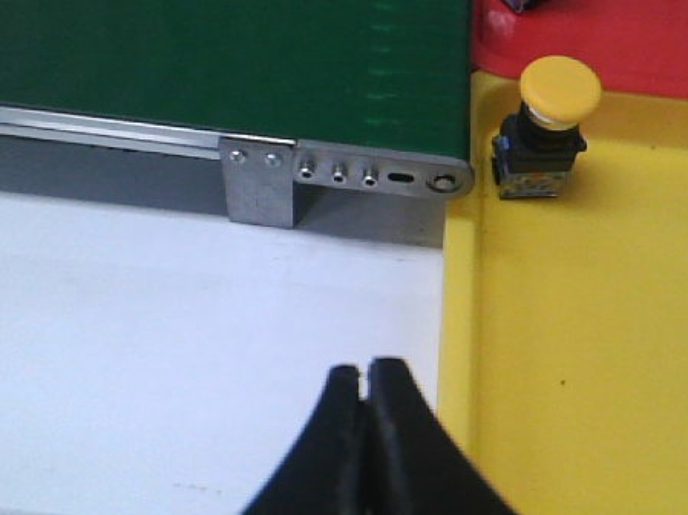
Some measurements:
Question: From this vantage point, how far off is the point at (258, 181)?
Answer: From where the picture was taken, the point at (258, 181) is about 0.351m away.

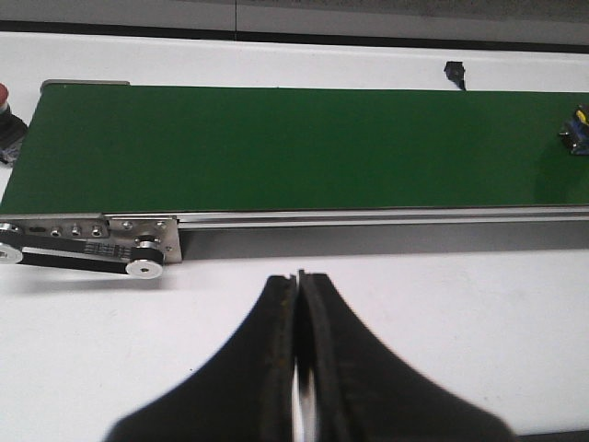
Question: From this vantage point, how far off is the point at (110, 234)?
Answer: From where the picture was taken, the point at (110, 234) is about 0.349m away.

